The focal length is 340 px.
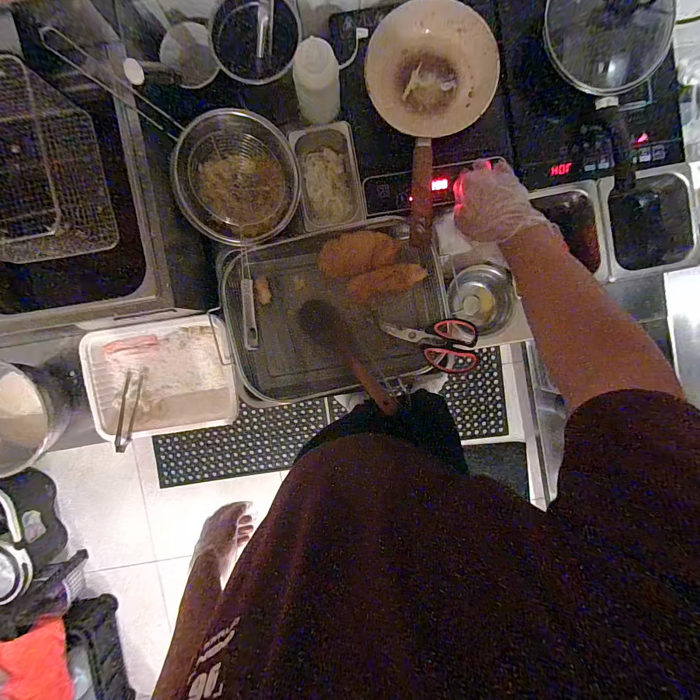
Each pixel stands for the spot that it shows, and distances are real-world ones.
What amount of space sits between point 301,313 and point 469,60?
0.506m

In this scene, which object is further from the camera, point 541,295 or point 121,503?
point 121,503

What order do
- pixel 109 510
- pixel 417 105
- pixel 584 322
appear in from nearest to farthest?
pixel 584 322 < pixel 417 105 < pixel 109 510

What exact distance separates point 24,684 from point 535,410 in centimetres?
204.5

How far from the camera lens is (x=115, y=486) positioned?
1605 millimetres

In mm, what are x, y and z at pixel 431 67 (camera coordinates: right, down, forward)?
(135, -466, 567)

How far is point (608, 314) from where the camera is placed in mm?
428

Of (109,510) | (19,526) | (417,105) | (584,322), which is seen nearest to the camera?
(584,322)

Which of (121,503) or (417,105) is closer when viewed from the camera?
(417,105)

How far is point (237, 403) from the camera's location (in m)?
0.628

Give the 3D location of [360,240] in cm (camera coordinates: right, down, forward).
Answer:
(1.8, -19.3, 60.9)

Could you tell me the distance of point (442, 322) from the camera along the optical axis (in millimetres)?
596

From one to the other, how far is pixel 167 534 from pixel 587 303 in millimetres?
1973

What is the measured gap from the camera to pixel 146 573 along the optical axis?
5.384 ft

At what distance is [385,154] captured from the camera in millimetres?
571

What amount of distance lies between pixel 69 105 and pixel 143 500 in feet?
5.498

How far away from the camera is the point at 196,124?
0.509 meters

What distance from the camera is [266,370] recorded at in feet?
2.160

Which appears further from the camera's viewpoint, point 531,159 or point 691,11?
point 691,11

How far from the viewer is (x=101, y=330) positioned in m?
0.615

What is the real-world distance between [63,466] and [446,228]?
5.965 feet

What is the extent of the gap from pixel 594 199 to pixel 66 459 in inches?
79.32

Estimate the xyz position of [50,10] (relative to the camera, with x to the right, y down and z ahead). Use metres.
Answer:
(-0.345, -0.390, 0.396)
